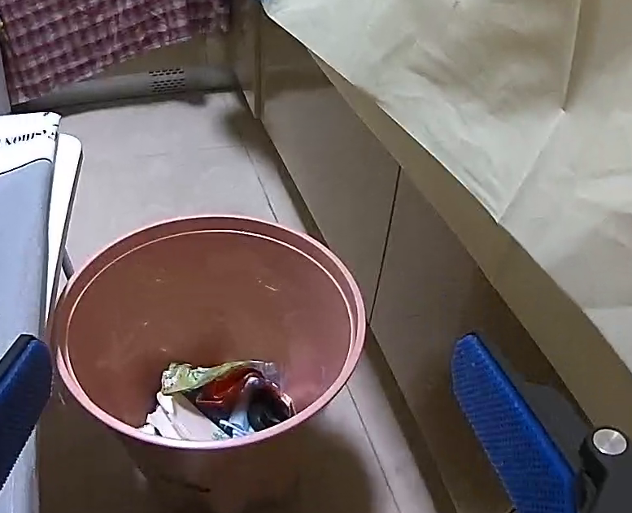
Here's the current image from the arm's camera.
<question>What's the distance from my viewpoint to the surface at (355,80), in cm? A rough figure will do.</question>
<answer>About 36 cm</answer>
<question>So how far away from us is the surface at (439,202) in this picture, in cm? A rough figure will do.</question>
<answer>About 30 cm</answer>
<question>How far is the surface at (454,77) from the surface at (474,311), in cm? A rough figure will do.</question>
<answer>About 20 cm</answer>
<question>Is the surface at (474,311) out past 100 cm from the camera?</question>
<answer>No</answer>
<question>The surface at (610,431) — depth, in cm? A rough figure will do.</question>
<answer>About 8 cm</answer>
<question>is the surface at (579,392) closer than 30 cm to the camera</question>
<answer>Yes</answer>
